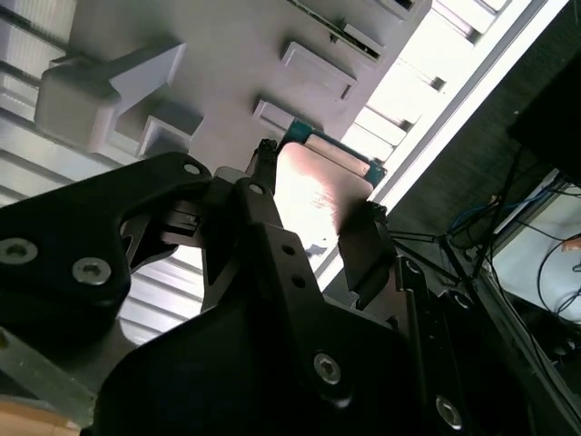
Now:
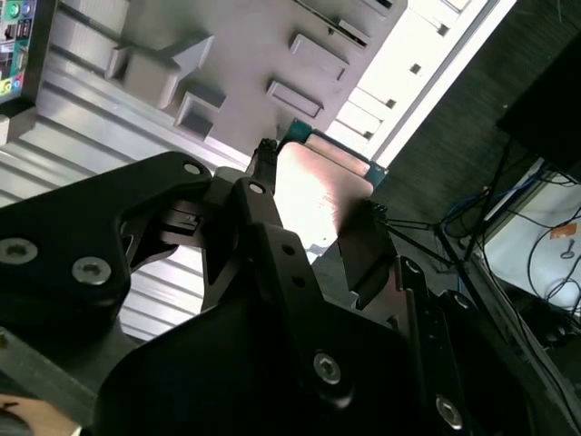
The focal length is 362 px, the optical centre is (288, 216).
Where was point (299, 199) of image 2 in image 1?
moved
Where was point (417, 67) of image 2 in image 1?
[439, 82]
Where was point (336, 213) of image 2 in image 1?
moved
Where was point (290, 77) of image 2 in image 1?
[283, 95]
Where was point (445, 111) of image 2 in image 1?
hidden
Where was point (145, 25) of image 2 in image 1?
[99, 31]
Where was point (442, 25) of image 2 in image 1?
[473, 30]
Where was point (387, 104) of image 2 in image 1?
[401, 126]
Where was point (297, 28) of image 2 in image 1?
[291, 35]
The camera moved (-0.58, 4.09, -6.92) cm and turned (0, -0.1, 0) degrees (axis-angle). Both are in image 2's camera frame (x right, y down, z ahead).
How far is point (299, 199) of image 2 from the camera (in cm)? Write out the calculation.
Same point in image 1: it moved, so can't triangulate
Estimated depth ≈ 14.9 cm
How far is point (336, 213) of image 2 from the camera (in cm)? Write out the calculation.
Same point in image 1: it moved, so can't triangulate
Estimated depth ≈ 15.3 cm
